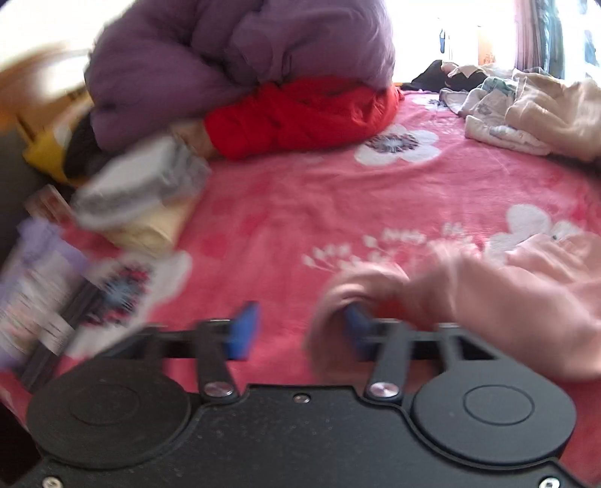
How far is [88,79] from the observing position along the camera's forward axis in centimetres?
40.9

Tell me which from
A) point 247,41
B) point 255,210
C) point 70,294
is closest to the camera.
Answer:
point 70,294

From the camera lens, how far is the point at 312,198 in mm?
410

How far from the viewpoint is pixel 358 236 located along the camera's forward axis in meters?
0.345

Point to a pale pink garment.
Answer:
[518, 297]

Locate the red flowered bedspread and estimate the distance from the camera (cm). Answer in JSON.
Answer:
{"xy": [301, 210], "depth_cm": 39.5}

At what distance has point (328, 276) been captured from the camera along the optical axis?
306 millimetres

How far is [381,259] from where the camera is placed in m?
0.312

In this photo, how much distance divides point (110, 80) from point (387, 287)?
0.640 metres

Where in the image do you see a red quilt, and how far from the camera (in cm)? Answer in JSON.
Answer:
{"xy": [301, 113], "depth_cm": 51.8}

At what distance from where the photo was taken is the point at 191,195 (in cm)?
37.3

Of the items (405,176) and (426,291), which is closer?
(426,291)

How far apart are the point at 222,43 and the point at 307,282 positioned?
59.7cm

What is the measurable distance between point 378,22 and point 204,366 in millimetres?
667

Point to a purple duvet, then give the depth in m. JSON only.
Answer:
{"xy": [240, 64], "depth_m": 0.561}

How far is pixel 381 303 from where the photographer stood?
6.39 inches

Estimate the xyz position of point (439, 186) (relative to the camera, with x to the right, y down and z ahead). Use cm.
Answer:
(21.7, -8.9, 39.9)

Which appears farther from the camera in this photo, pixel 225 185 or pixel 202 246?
pixel 225 185

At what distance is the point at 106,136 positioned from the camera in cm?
49.8

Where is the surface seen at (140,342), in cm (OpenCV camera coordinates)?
(-5.6, 3.5, 8.2)

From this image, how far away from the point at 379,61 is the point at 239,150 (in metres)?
0.364
